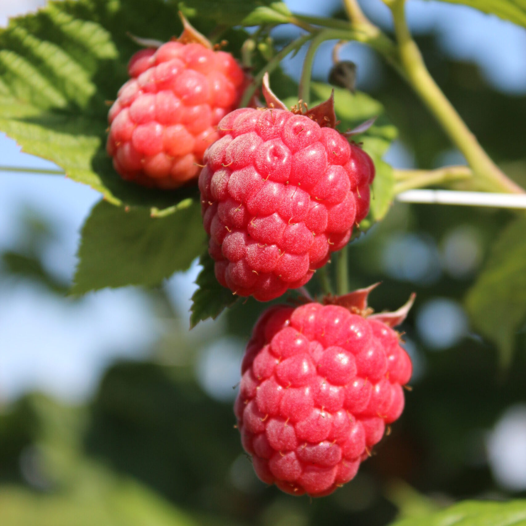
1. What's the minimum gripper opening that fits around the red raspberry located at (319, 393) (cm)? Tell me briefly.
Approximately 1.8 centimeters.
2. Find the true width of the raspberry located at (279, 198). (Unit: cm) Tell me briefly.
2.1 centimeters
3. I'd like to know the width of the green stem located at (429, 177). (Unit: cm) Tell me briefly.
0.2 centimeters or so.
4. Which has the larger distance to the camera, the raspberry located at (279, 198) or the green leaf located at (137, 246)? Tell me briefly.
The green leaf.
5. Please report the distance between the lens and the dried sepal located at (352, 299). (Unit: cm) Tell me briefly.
Looks like 11.5 centimeters.
